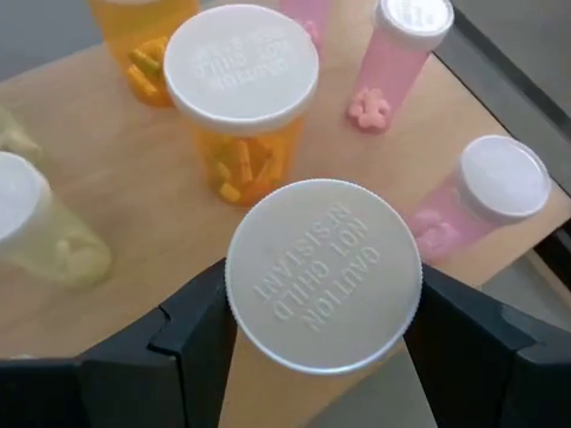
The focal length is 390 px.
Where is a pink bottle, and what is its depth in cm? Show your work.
Location: (494, 194)
Opposite edges: (459, 163), (492, 230)
Size in pixels = sqrt((492 - 459)^2 + (230 - 163)^2) = 75 px
Real size: about 2.3 cm
Distance = focal length * real size / size in pixels = 390 * 2.3 / 75 = 12.0 cm
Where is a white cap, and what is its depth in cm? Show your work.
Location: (324, 262)
Opposite edges: (254, 207), (392, 345)
Size in pixels = sqrt((392 - 254)^2 + (345 - 207)^2) = 195 px
Real size: about 4.5 cm
Distance = focal length * real size / size in pixels = 390 * 4.5 / 195 = 9.0 cm
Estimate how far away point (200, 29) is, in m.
0.115
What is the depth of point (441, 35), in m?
0.129
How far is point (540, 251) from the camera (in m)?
0.215
